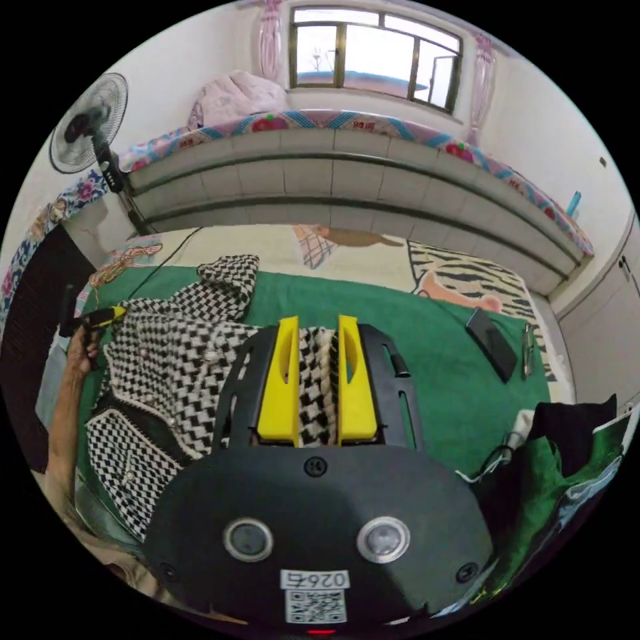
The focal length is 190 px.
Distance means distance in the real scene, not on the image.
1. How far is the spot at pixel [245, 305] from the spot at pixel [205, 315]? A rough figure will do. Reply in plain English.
Just about 91 mm.
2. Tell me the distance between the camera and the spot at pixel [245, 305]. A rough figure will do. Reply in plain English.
Somewhere near 364 mm.
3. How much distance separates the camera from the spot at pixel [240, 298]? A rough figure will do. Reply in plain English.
364 mm.
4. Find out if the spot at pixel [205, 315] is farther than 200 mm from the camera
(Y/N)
Y
